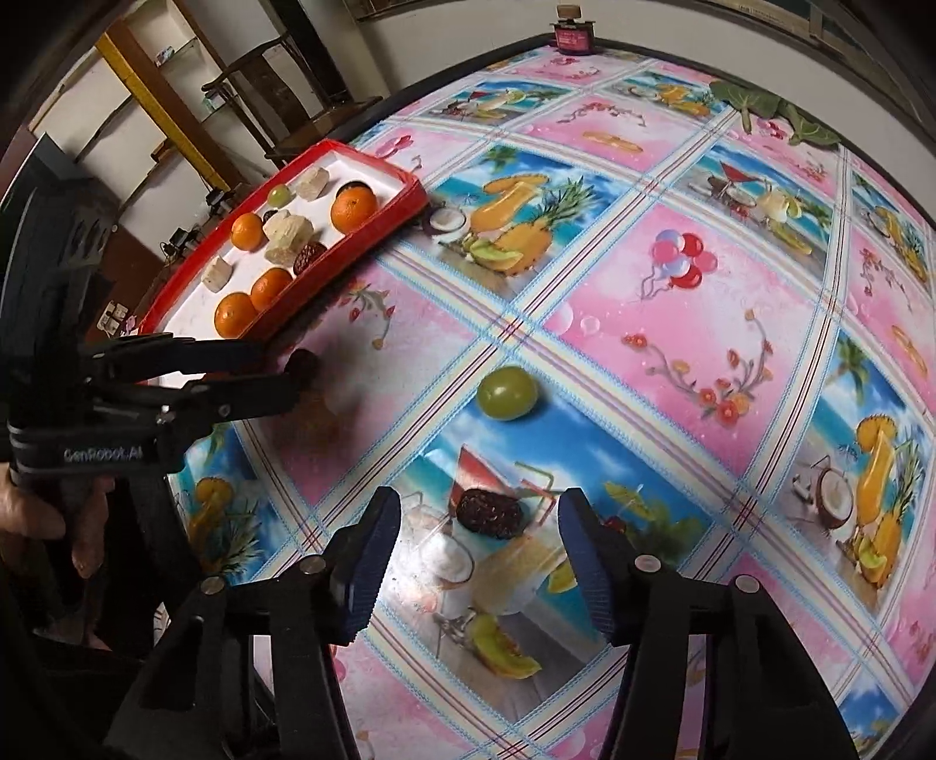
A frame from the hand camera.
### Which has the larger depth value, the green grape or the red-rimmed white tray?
The red-rimmed white tray.

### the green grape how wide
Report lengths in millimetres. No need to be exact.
Roughly 25 mm.

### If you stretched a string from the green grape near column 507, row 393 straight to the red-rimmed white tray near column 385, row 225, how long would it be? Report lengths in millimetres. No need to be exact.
Roughly 147 mm.

